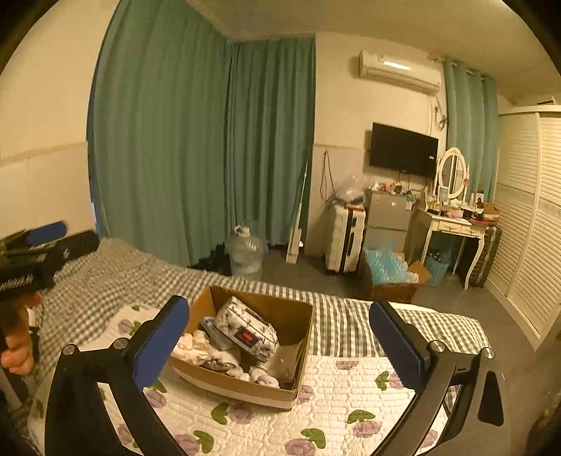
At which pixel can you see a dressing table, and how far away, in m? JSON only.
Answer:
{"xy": [452, 228], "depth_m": 1.469}

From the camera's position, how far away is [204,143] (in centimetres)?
173.1

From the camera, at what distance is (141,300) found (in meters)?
0.49

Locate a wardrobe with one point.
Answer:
(529, 218)

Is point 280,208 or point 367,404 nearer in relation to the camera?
point 367,404

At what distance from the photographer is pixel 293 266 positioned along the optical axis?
2.10m

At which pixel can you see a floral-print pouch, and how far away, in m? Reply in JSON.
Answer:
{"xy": [245, 328], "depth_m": 0.329}

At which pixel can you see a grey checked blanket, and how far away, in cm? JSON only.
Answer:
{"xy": [116, 277], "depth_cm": 54.3}

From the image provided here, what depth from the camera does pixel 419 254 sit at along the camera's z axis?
172.5 cm

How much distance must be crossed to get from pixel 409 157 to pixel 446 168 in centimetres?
45.0

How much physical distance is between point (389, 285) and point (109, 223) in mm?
1779

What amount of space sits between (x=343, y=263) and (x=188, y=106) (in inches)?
73.09

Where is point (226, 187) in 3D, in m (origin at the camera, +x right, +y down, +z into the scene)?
(-0.566, -0.519, 2.242)

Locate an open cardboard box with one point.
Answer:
(302,351)

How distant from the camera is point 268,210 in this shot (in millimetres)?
2310

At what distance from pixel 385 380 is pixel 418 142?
2107 millimetres

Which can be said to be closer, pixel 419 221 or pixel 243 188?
pixel 419 221

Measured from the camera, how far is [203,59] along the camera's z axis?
4.420ft

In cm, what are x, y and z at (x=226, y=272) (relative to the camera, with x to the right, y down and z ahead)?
(-46.8, 32.5, 185.5)

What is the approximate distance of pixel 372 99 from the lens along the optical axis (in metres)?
1.67

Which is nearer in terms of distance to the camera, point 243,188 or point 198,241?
point 198,241

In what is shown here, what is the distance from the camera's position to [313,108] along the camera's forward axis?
184.5 centimetres
